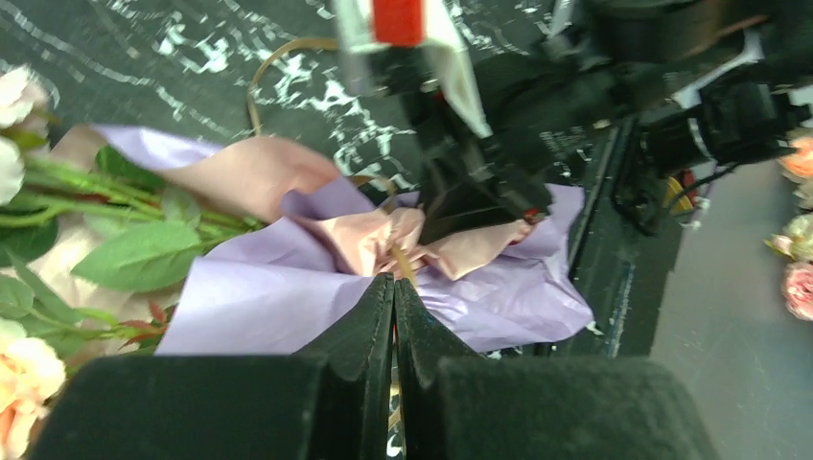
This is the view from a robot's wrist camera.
is the gathered wrapping paper at (492, 301) too far away for the fingertips if they can only reach 27 centimetres?
[A] No
[B] Yes
A
Which way do we move the bouquet at (190, 246) to line it up with the gripper, right or left in the photo?
[A] right
[B] left
A
